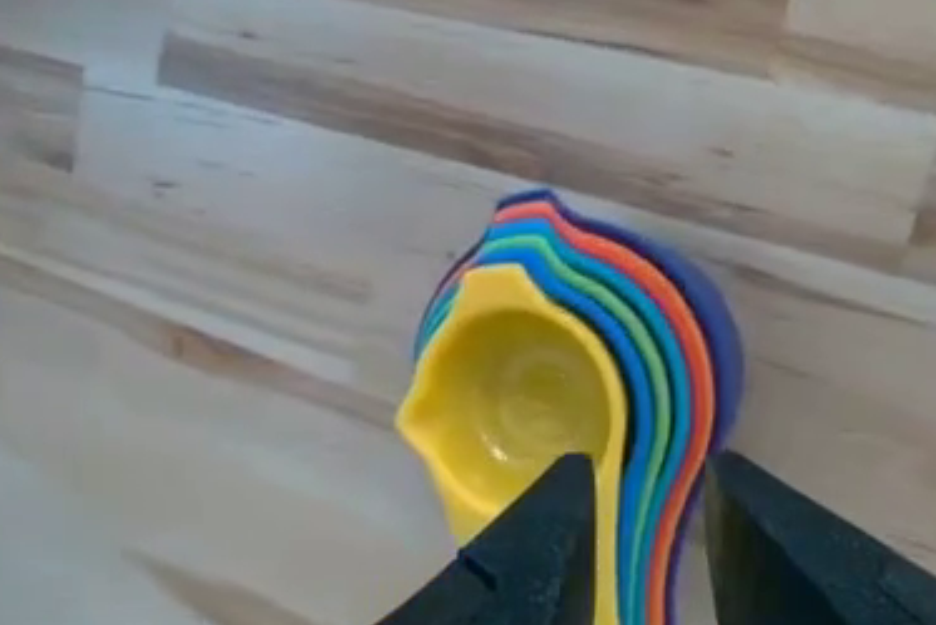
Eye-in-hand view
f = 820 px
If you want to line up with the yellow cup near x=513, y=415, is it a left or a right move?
Left
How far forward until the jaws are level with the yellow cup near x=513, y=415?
8.6 centimetres
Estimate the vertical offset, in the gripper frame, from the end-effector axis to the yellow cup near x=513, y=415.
Down: 3.1 centimetres
